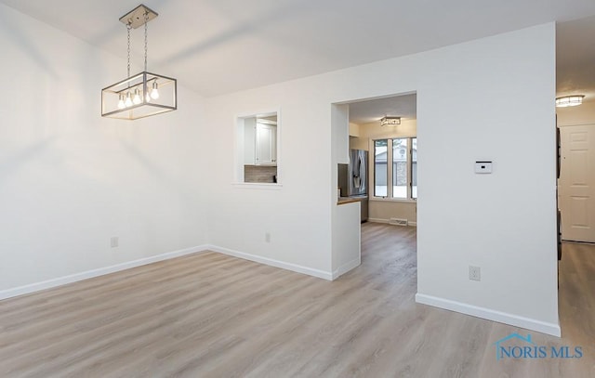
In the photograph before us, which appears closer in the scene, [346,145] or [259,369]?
[259,369]

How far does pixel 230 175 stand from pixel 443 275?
3.25m

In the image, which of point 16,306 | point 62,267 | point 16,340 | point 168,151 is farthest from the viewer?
point 168,151

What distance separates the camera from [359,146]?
8.14 meters

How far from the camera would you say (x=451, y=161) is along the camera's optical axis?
2916 millimetres

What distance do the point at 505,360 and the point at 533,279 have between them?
763mm

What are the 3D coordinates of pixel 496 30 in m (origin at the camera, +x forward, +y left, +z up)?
(2.61, -1.62, 1.29)

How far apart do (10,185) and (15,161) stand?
0.83ft

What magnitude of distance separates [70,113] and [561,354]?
5.09 metres

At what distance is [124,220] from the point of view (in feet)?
13.9

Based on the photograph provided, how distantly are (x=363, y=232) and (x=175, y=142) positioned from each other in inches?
159

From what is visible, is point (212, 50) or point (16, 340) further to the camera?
point (212, 50)

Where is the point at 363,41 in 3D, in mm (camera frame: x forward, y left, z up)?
(3041, -618, 1394)

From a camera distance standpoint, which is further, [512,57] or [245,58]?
[245,58]

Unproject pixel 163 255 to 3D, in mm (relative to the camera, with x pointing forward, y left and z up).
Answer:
(4676, 1948, -971)

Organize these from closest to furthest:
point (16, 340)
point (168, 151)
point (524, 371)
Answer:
point (524, 371), point (16, 340), point (168, 151)

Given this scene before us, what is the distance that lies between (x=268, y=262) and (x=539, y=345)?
301 cm

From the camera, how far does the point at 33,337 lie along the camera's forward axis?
2484 millimetres

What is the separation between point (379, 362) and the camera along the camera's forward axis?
2.15 m

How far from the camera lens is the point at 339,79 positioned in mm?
3645

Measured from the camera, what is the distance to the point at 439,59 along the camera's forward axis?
2.96 m

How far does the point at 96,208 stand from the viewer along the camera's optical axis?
396cm

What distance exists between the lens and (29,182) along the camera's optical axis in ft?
11.2
